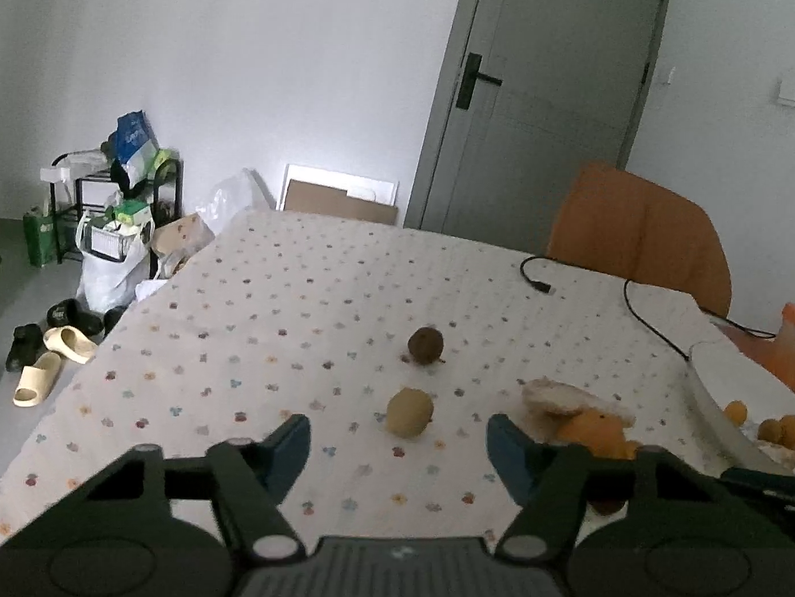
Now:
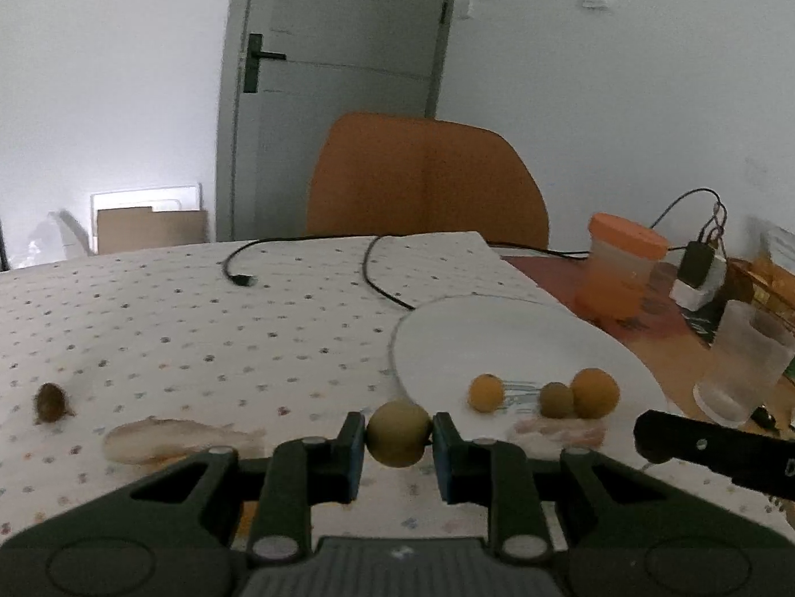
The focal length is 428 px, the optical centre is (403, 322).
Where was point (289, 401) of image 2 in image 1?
[617, 392]
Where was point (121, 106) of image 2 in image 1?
[333, 88]
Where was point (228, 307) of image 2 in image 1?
[540, 306]
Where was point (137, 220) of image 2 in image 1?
[330, 199]
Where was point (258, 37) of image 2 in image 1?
[478, 58]
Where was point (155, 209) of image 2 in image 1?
[350, 194]
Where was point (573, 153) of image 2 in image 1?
[750, 237]
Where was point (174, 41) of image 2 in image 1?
[394, 40]
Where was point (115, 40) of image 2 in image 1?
[335, 24]
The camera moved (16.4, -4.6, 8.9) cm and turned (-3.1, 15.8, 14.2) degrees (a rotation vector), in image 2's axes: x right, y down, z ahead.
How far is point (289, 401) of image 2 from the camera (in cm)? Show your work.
In image 1: (617, 392)
Lens distortion: too large to triangulate
Depth by eye ≈ 26.7 cm
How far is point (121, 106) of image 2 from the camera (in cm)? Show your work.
In image 1: (333, 88)
Lens distortion: too large to triangulate
Depth by eye ≈ 114.6 cm
